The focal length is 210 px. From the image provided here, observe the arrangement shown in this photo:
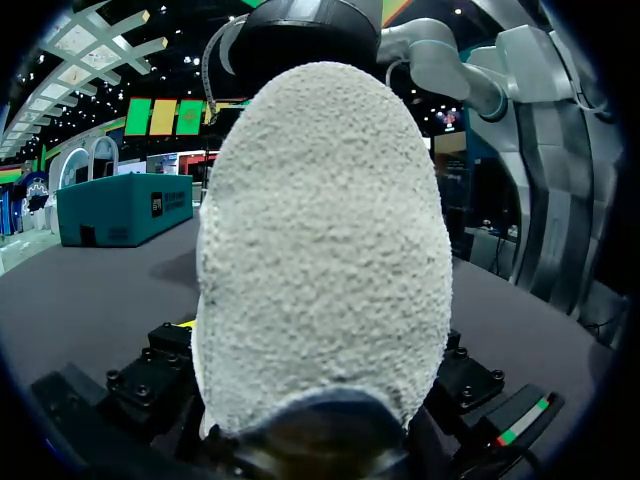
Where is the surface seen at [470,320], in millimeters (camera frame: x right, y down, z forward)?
(152, 78, 152)

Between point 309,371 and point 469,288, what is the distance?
276 mm

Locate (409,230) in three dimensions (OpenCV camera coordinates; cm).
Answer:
(2.3, -0.2, 4.7)

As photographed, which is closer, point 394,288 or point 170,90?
point 394,288

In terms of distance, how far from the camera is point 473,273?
0.27 meters

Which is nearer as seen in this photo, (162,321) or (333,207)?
(333,207)

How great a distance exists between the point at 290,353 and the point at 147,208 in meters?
0.46

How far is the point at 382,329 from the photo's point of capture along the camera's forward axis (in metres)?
0.04

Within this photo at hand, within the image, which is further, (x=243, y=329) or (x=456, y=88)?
(x=456, y=88)

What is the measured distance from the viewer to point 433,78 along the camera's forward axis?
0.966 feet

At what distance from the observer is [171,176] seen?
0.44 metres

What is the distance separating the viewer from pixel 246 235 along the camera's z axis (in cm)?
4.6

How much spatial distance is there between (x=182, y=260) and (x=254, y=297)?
0.29m

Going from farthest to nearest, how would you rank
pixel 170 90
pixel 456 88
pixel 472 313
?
pixel 170 90 > pixel 456 88 > pixel 472 313

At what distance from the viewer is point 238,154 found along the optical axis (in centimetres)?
4.9

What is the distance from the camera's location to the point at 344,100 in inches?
1.94

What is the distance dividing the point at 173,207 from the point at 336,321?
22.73 inches

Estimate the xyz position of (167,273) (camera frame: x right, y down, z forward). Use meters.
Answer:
(-0.184, 0.043, 0.220)

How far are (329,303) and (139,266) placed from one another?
31.1 cm

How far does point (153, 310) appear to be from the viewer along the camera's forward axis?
144 mm

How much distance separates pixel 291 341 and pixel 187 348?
4.8cm

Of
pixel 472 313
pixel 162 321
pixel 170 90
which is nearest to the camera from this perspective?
pixel 162 321

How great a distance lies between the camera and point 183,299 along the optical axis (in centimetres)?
17.3
